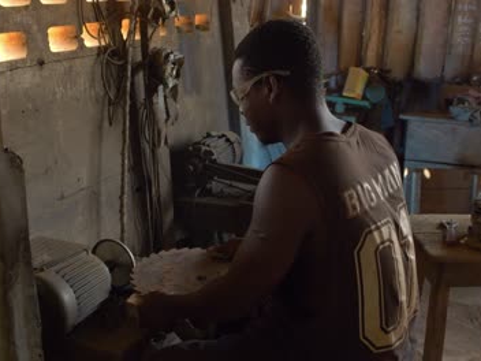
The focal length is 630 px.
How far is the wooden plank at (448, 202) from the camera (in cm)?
473.0
